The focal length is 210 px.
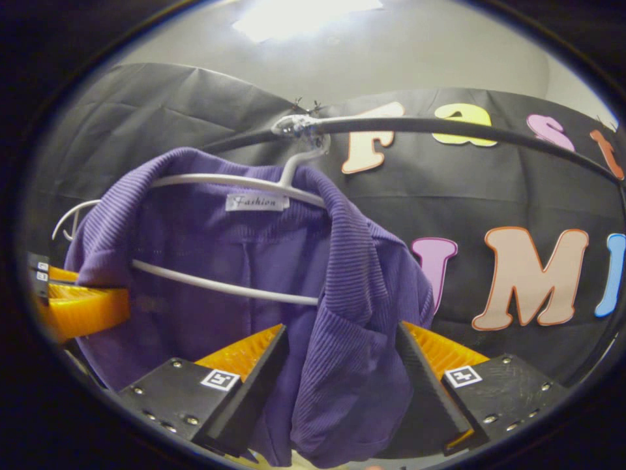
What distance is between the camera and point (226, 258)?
0.482 ft

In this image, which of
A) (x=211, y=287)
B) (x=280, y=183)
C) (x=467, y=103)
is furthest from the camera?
(x=467, y=103)

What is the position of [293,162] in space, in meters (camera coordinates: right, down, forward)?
(-0.018, -0.071, 0.169)

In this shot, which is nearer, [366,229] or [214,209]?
[214,209]

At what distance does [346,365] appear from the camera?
5.56 inches

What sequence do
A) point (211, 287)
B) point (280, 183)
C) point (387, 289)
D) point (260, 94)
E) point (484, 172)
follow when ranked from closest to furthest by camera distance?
point (211, 287) < point (280, 183) < point (387, 289) < point (484, 172) < point (260, 94)

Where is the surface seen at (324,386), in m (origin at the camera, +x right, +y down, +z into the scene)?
(0.004, 0.145, 0.132)

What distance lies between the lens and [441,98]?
1.741 feet

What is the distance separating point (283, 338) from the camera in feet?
0.426

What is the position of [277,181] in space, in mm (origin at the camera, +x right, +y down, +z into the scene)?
(-32, -53, 174)

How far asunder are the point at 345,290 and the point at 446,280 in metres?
0.410

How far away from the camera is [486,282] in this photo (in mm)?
349

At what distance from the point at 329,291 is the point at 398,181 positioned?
1.731 ft

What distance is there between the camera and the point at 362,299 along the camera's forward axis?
0.510 feet

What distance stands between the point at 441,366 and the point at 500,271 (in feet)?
1.454

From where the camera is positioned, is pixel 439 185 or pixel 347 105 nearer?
pixel 439 185

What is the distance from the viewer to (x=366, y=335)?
0.156m

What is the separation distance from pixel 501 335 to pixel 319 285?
514 mm

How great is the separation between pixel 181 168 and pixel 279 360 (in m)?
0.173

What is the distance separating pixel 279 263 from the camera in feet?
0.524

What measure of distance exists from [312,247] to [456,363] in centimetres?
14.0

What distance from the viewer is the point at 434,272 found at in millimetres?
443

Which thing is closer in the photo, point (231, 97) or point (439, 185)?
point (439, 185)
